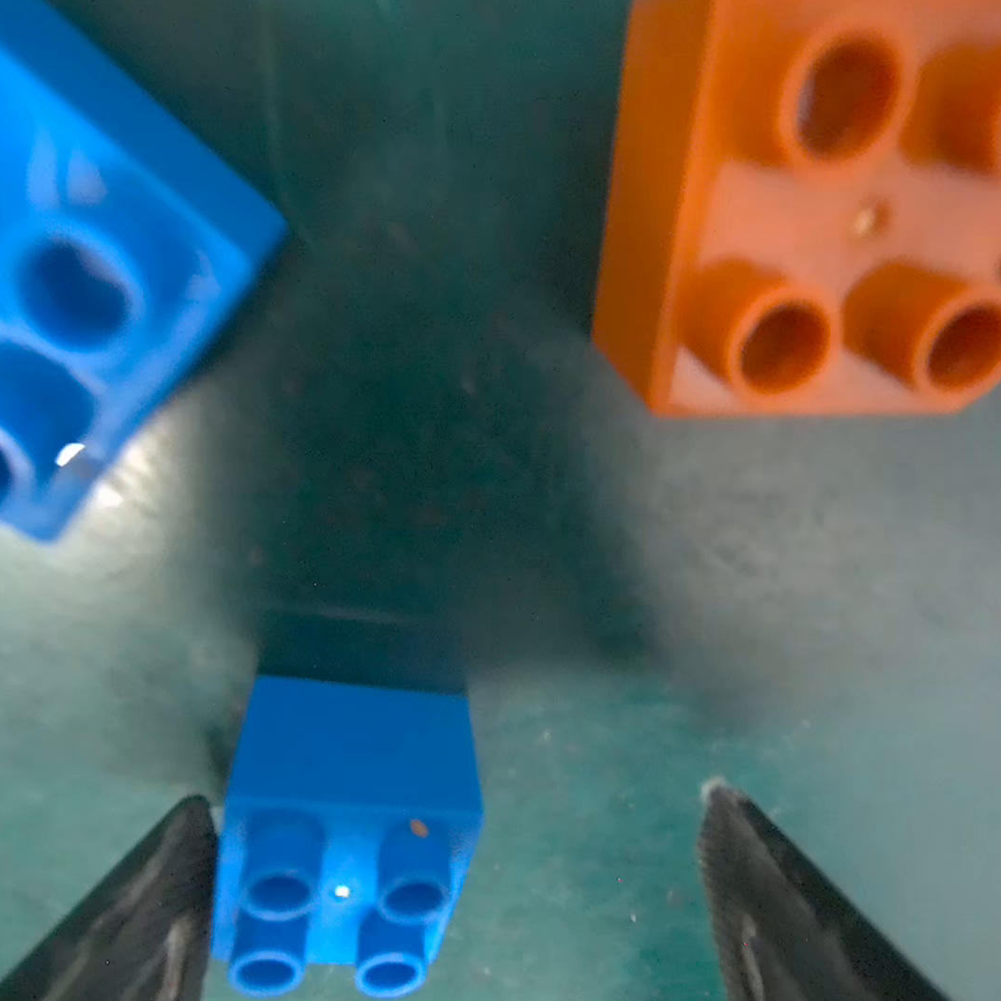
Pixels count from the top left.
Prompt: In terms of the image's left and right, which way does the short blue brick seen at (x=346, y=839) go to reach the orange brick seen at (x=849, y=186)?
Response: right

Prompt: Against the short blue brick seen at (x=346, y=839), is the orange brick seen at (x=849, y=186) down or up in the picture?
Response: up

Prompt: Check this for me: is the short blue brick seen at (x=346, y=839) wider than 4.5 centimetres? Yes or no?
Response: no

